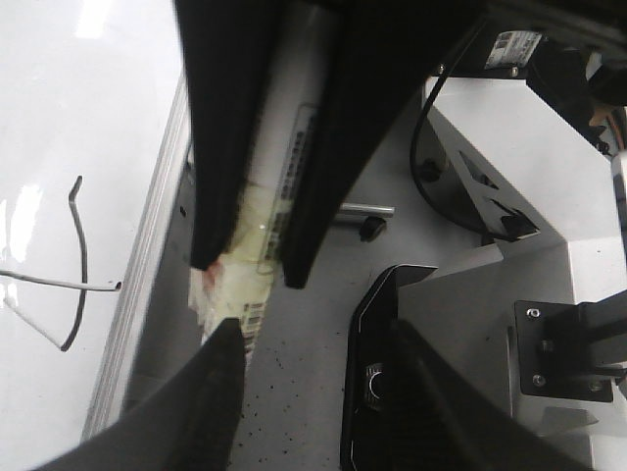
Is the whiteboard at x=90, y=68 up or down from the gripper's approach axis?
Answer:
up
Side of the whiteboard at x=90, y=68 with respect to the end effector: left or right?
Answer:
left
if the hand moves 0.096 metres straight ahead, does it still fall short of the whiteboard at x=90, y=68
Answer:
yes
